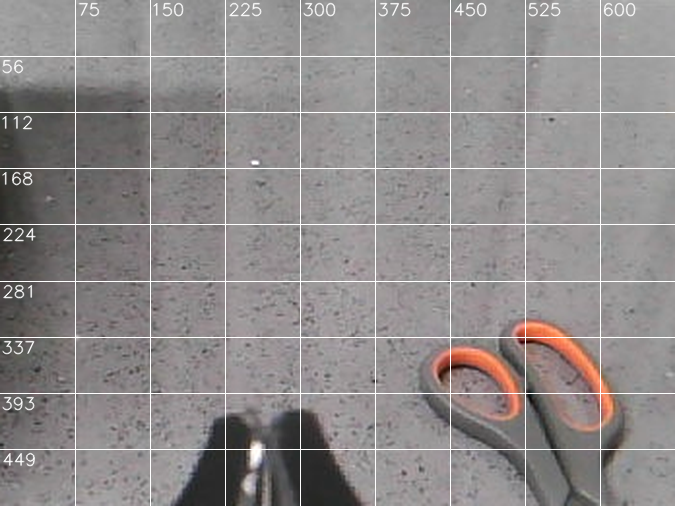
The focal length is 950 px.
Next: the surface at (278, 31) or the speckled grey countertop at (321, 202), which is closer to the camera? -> The speckled grey countertop at (321, 202)
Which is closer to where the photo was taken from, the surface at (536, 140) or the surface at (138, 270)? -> The surface at (138, 270)
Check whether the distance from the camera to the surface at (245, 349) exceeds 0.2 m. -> Yes
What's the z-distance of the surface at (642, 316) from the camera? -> 0.460 m
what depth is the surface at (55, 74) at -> 0.618 m
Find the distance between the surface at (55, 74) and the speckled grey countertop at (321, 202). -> 0.223 m
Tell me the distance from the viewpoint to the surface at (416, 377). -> 0.421 m
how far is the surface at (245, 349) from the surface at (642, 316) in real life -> 0.187 m
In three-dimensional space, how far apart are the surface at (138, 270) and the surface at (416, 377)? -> 0.147 m
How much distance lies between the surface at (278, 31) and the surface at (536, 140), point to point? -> 0.212 m
